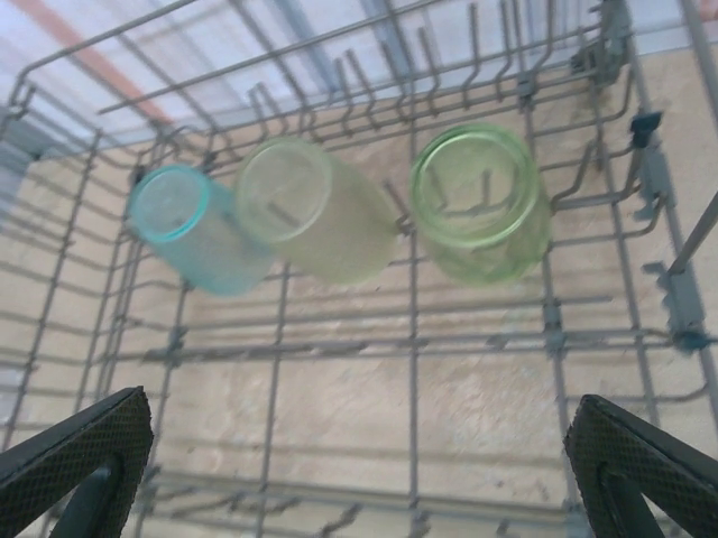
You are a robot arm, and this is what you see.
From where this photo was taken, how far away is the point at (634, 165)?
A) 47 centimetres B) 24 centimetres
B

How much distance separates the camera from the point at (157, 326)?
A) 24 centimetres B) 45 centimetres
B

the depth at the point at (238, 443)?
A) 36 centimetres B) 78 centimetres C) 168 centimetres
A

Tell me the distance from the camera to the point at (528, 251).
A) 24 centimetres B) 43 centimetres
A

How far apart are the point at (528, 251) and the point at (507, 288) in real space, point to point?
A) 8 centimetres B) 5 centimetres
A

Say the depth of the point at (610, 346).
A) 28 centimetres B) 59 centimetres
A

